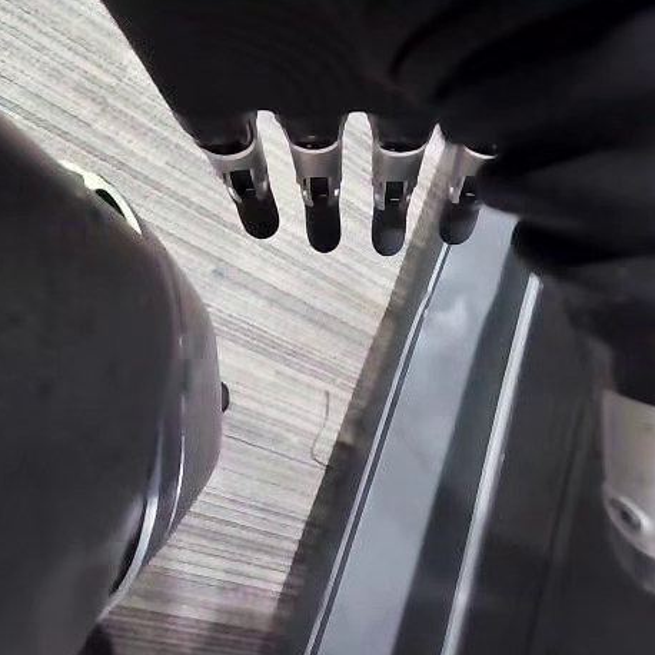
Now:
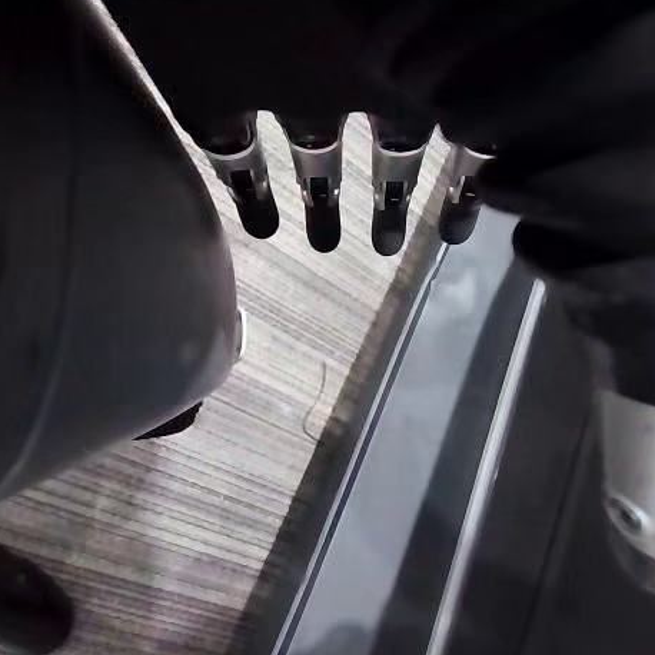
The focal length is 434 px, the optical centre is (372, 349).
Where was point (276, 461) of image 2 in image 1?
[288, 489]
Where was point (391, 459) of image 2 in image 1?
[396, 486]
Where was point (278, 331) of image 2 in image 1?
[281, 365]
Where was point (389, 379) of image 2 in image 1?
[390, 410]
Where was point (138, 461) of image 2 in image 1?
hidden
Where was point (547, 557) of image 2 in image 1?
[548, 562]
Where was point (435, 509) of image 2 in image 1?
[440, 529]
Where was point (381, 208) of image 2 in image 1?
on the gripper
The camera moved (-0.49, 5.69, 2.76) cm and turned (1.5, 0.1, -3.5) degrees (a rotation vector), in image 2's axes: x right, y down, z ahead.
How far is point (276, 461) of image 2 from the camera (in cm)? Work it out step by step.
Match in image 1: (288, 489)
Lens distortion: small
With the camera's turn undone = (288, 489) rotated by (-1.5, -0.1, 3.5) degrees = (278, 496)
Disparity in y = 496 − 461 = 35 px
Pixels from centre = 496 − 349 = 147 px
Depth = (focal length × move down − pixels from centre × move ahead) ÷ disparity = (434 × 5.69 − 147 × 2.76) ÷ 35 = (2469.46 − 405.72) ÷ 35 = 2063.74 ÷ 35 = 59.0 cm
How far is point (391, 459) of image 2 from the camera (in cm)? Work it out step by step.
Match in image 1: (396, 486)
Lens distortion: small
With the camera's turn undone = (396, 486) rotated by (-1.5, -0.1, 3.5) degrees = (387, 500)
Disparity in y = 500 − 459 = 41 px
Pixels from centre = 500 − 349 = 151 px
Depth = (focal length × move down − pixels from centre × move ahead) ÷ disparity = (434 × 5.69 − 151 × 2.76) ÷ 41 = (2469.46 − 416.76) ÷ 41 = 2052.7 ÷ 41 = 50.1 cm
